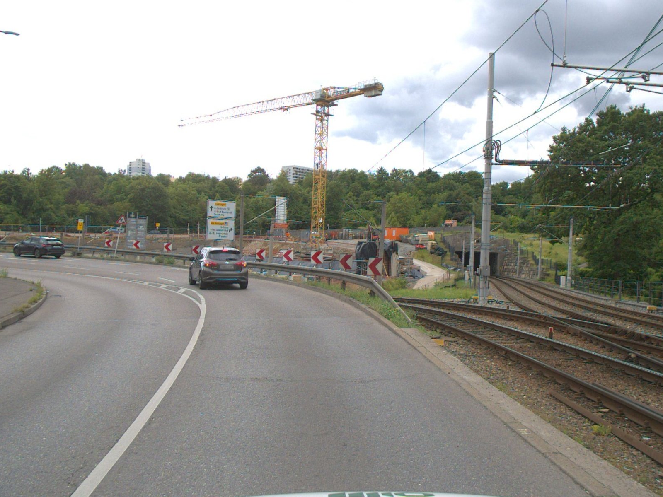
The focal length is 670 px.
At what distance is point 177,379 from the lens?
8438 millimetres

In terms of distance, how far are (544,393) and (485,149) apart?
2600 cm

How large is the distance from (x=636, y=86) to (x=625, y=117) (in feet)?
230

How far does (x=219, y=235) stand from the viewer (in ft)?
133

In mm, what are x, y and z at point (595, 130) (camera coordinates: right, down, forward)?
(29530, -12633, 74156)

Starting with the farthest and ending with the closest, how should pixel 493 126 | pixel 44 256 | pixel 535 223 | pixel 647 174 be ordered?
pixel 535 223 > pixel 647 174 > pixel 44 256 > pixel 493 126

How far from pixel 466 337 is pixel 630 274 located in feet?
223

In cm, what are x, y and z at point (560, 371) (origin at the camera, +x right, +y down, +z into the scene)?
(366, 187, 1062)

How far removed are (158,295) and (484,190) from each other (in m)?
17.4

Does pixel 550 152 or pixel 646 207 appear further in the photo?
pixel 550 152

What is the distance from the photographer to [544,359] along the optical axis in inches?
474

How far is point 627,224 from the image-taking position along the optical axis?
67.0m

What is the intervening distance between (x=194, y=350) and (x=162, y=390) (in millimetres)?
3287

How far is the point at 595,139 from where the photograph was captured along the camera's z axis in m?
75.8

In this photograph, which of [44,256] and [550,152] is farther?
[550,152]

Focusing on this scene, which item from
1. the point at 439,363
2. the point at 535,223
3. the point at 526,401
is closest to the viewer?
the point at 526,401

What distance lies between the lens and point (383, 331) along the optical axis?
1380cm

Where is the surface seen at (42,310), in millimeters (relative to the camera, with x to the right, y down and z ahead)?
(-7525, 1548, 17590)

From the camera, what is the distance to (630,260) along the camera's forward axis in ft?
256

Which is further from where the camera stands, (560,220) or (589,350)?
(560,220)

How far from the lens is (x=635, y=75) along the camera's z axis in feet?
37.5

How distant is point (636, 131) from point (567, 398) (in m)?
70.5

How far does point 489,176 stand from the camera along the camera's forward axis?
108ft
